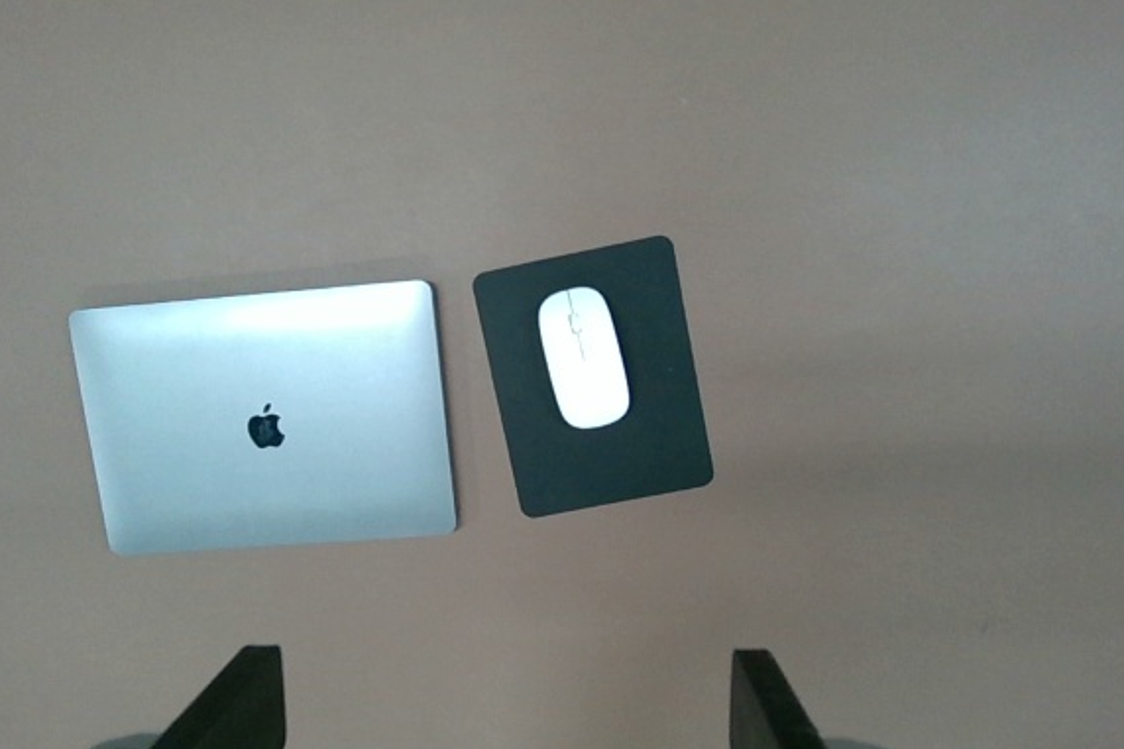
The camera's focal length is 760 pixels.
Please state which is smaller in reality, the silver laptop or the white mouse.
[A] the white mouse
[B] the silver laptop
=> [A]
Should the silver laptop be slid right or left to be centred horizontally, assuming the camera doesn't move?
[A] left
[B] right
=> [B]
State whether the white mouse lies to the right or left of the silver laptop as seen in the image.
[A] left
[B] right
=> [B]
